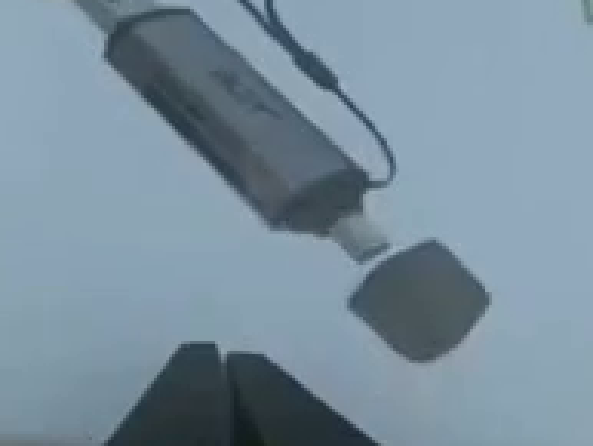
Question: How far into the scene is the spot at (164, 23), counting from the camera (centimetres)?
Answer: about 12.0 centimetres

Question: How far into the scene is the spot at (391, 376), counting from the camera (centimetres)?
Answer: about 10.8 centimetres

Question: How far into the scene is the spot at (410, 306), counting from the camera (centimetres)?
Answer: about 11.1 centimetres

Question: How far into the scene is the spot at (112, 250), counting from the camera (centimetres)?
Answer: about 10.8 centimetres

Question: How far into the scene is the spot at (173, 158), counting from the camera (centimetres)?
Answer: about 11.3 centimetres

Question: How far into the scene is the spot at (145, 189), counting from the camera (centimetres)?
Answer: about 11.1 centimetres

